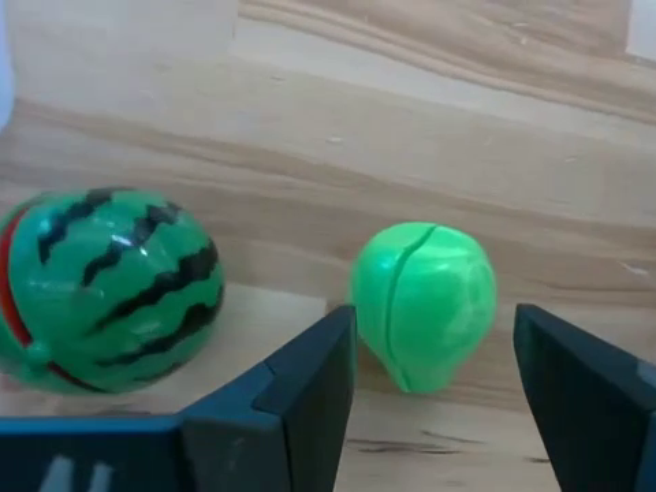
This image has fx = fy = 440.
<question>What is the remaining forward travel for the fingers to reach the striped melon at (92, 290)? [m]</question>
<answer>Something like 0.009 meters.</answer>
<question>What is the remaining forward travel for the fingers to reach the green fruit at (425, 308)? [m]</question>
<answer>Something like 0.021 meters.</answer>
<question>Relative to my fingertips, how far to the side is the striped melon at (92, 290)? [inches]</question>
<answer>Maybe 3.6 inches left.</answer>
